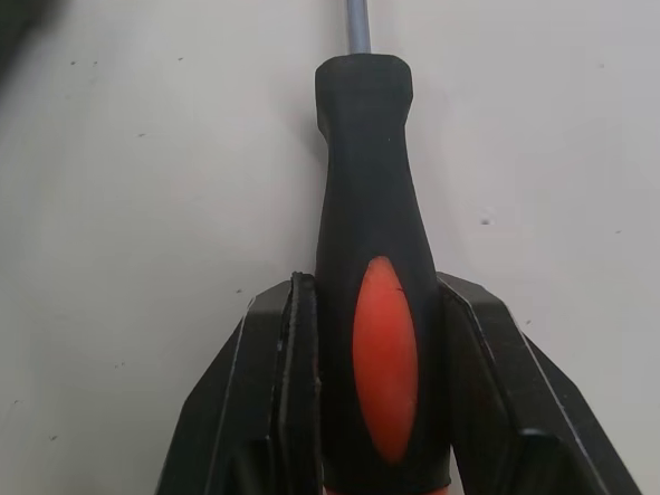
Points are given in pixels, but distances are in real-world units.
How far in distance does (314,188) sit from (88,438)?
72 mm

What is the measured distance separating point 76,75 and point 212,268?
0.225ft

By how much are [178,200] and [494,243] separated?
0.08m

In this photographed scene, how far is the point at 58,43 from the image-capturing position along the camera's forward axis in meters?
0.12

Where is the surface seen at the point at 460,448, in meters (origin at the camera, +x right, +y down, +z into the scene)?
(0.022, 0.033, 0.072)

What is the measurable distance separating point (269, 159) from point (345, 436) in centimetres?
6.6

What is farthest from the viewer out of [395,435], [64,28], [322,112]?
[64,28]

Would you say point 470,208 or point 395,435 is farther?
point 470,208

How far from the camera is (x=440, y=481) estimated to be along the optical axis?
76 mm

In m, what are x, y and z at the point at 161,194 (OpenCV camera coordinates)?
(-0.041, -0.013, 0.107)

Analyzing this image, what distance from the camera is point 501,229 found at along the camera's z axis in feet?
0.34

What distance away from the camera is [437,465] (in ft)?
0.25

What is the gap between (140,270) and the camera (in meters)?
0.10

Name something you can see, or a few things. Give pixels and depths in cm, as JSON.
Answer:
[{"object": "screwdriver", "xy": [365, 175], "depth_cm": 8.7}]

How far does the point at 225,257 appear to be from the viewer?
10.1 cm

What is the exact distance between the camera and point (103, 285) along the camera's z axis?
0.10 metres

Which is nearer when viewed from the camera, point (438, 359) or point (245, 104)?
point (438, 359)

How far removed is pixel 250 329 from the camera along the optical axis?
0.07 m
